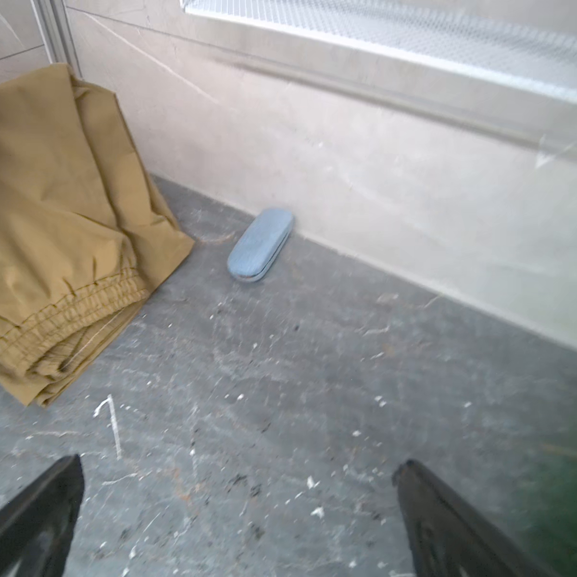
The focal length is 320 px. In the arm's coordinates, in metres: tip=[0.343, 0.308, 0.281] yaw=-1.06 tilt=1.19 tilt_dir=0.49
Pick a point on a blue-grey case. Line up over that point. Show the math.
Blue-grey case: pixel (253, 255)
Spot straight below the gripper: (219, 554)
Error right in the picture: about 0.036 m
Error up in the picture: about 0.332 m
Picture right, in the arm's axes = (cos(yaw), sin(yaw)) = (cos(-1.06), sin(-1.06)) = (0.489, -0.872)
Picture up, in the arm's axes = (-sin(yaw), cos(yaw)) = (0.872, 0.489)
Move = error right * picture right + error up * picture up = 0.036 * (0.489, -0.872) + 0.332 * (0.872, 0.489) = (0.307, 0.131) m
Target = tip + move = (0.343, 0.308) + (0.307, 0.131) = (0.650, 0.439) m
Length of the move = sqrt(0.307^2 + 0.131^2) = 0.334 m
Already lined up (within 0.02 m)? 0.334 >= 0.02, so no
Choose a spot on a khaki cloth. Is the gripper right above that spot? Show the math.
Khaki cloth: pixel (16, 241)
Spot straight below the gripper: (219, 554)
Error right in the picture: about -0.229 m
Error up in the picture: about 0.242 m
Picture right, in the arm's axes = (cos(yaw), sin(yaw)) = (cos(-1.06), sin(-1.06)) = (0.489, -0.872)
Picture up, in the arm's axes = (-sin(yaw), cos(yaw)) = (0.872, 0.489)
Move = error right * picture right + error up * picture up = -0.229 * (0.489, -0.872) + 0.242 * (0.872, 0.489) = (0.099, 0.318) m
Target = tip + move = (0.343, 0.308) + (0.099, 0.318) = (0.442, 0.626) m
Length of the move = sqrt(0.099^2 + 0.318^2) = 0.333 m
Lined up (within 0.02 m)? 0.333 >= 0.02, so no
